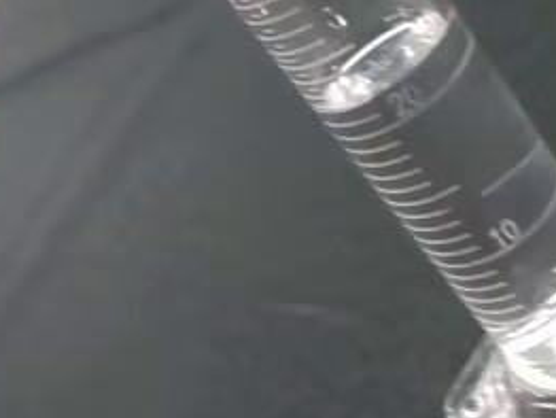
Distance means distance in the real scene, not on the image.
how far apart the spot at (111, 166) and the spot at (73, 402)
distance from the spot at (111, 166) to the spot at (73, 402) is roughly 12.8 cm

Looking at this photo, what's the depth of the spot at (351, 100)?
From where the picture was taken, the spot at (351, 100) is about 18.7 cm away.

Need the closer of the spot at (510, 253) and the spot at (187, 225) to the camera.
Comparing the spot at (510, 253) and the spot at (187, 225), the smaller distance from the camera belongs to the spot at (510, 253).

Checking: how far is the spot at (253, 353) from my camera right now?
From the lens, the spot at (253, 353) is about 30.8 cm away.

